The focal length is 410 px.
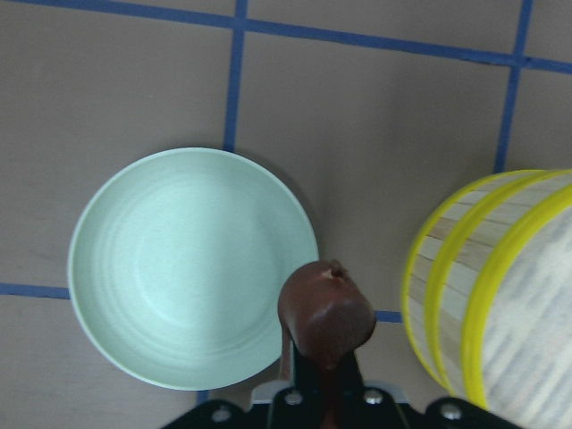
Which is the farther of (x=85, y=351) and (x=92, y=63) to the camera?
(x=85, y=351)

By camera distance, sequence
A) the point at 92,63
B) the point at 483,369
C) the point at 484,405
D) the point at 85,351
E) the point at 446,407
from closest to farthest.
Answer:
the point at 446,407 → the point at 484,405 → the point at 483,369 → the point at 92,63 → the point at 85,351

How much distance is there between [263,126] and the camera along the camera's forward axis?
1.153ft

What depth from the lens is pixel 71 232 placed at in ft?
1.140

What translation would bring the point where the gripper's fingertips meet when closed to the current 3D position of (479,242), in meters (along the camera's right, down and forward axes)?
(0.116, -0.039, 0.118)

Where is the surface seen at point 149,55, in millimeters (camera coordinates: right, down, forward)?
(-115, -130, 339)

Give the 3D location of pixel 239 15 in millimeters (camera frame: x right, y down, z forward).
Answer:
(-41, -164, 342)

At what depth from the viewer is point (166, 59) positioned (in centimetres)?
34.1

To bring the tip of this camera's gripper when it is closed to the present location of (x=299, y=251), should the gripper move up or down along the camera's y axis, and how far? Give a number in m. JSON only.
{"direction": "up", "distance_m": 0.027}

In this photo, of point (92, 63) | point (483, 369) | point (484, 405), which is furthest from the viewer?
point (92, 63)

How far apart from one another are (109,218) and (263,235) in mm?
126

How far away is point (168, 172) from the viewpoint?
0.338 metres

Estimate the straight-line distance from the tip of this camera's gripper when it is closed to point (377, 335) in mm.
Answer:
233

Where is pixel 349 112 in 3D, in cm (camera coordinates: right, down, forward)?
(5.1, -8.8, 35.6)

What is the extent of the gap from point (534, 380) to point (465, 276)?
10.3cm

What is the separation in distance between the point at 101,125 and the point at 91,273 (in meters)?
0.121

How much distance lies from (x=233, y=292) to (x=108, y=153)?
15.8cm

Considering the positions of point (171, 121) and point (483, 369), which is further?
point (171, 121)

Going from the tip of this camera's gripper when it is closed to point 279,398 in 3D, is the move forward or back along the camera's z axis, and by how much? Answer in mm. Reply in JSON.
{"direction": "back", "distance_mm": 46}

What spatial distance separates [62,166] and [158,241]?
100 millimetres

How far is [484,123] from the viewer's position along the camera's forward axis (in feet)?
1.203

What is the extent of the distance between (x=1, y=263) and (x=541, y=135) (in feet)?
1.584

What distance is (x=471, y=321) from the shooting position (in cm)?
25.6

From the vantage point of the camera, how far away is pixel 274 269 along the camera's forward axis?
35.9 centimetres

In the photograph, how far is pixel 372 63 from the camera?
1.161 ft

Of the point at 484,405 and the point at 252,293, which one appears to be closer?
the point at 484,405

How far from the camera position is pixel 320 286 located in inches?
5.44
